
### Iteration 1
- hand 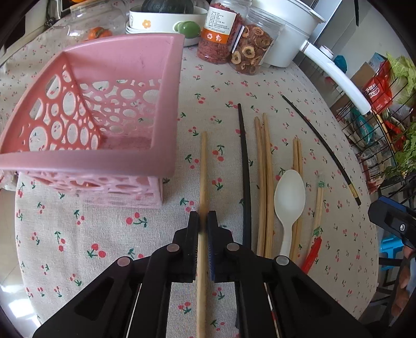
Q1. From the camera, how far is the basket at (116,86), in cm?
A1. Around 7.8 cm.

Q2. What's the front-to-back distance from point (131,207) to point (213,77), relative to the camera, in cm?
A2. Around 8.6 cm.

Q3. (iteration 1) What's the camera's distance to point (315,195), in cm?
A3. Around 16.7 cm.


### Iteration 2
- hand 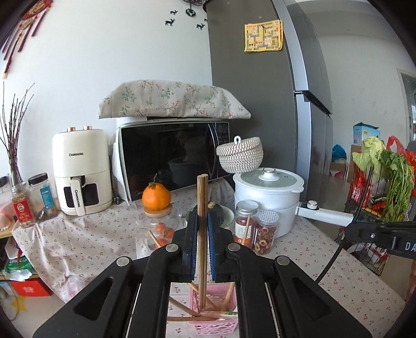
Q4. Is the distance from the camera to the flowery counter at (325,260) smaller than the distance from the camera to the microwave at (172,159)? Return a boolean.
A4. True

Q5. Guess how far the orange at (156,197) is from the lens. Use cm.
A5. Around 40.5 cm.

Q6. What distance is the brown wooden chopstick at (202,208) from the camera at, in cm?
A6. Around 11.7 cm.

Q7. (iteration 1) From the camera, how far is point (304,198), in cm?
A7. Around 14.1 cm.

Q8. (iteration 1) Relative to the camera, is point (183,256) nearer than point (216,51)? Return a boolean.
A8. True

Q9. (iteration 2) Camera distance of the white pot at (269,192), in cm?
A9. Around 39.3 cm.

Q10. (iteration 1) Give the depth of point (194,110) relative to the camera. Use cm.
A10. Around 17.0 cm.

